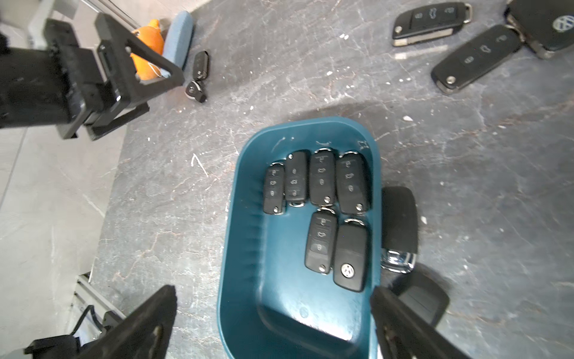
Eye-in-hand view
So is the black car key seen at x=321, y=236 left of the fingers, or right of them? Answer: Right
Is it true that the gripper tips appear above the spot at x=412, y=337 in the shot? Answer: Yes
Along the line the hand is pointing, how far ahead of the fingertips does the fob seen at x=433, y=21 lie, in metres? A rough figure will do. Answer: 0.20 metres
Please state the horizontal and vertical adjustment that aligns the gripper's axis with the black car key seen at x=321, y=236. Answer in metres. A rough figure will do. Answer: 0.05 metres to the right, 0.07 metres down
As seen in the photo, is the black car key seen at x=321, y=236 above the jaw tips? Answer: Yes
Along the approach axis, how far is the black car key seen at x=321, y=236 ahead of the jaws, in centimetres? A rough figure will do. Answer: 12 centimetres
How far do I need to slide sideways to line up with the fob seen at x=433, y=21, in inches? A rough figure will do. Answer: 7 inches to the right
